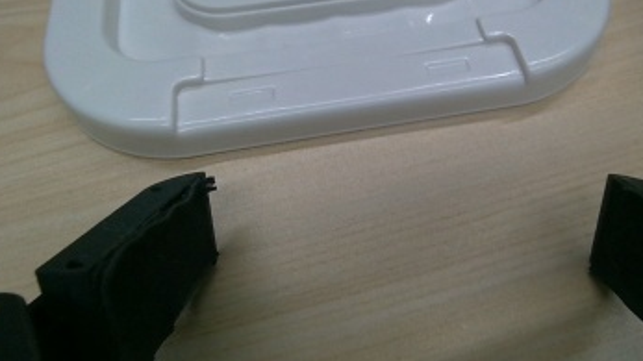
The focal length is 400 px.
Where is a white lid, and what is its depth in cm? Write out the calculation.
Pixel: (223, 49)
Endpoints: (47, 52), (592, 52)
Size in pixels = 592 − 47 = 545 px
Physical size ≈ 15.6 cm
Depth = focal length × physical size / size in pixels = 400 × 15.6 / 545 = 11.4 cm
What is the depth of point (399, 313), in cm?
9.5
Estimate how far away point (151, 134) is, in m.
0.105
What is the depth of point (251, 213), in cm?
10.6
